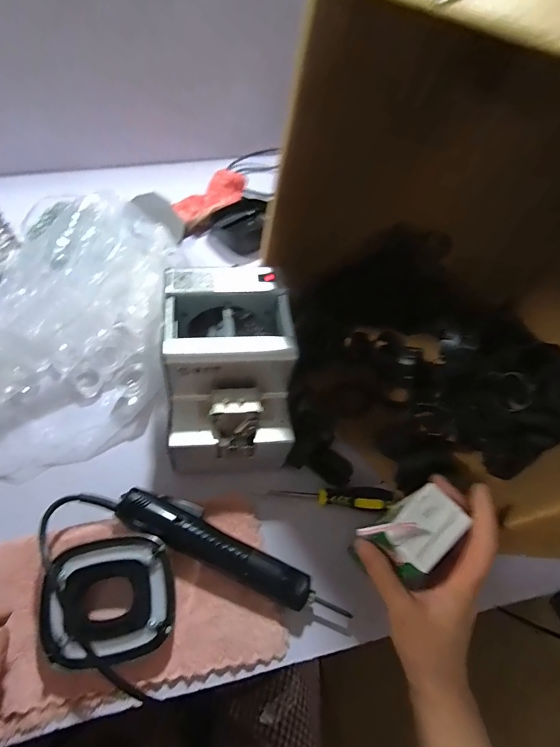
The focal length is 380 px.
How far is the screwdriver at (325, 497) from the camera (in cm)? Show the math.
Opposite edges: (270, 495), (397, 495)
Real size across the view ≈ 13.9 cm
Apparent size = 397 − 270 = 127 px
Depth = focal length × real size / apparent size = 380 × 13.9 / 127 = 41.6 cm
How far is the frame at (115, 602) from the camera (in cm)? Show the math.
Opposite edges: (39, 602), (175, 602)
Real size across the view ≈ 12.4 cm
Apparent size = 175 − 39 = 136 px
Depth = focal length × real size / apparent size = 380 × 12.4 / 136 = 34.6 cm
